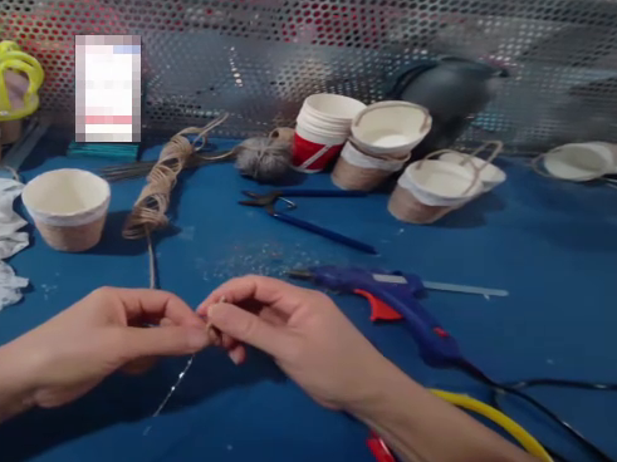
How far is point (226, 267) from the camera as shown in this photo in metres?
0.384

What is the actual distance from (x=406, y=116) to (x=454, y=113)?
0.047 m

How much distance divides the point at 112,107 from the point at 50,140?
0.387ft

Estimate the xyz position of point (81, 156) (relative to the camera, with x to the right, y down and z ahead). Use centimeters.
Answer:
(-27.6, -12.2, 43.3)

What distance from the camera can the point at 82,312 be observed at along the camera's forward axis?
0.662 feet

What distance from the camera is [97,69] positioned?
0.394 meters

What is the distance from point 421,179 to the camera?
1.688 ft

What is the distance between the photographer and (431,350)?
368 mm

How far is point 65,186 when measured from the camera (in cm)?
31.0

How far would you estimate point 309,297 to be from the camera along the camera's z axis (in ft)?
0.841

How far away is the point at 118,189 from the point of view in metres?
0.410

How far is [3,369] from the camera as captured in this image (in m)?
0.168

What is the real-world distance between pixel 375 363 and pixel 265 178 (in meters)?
0.316

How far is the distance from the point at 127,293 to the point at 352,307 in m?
0.225

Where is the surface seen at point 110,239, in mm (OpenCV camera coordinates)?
(-190, 14, 360)

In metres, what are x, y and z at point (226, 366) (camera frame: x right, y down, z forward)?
(-0.062, 0.133, 0.307)

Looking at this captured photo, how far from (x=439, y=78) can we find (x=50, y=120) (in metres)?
0.491
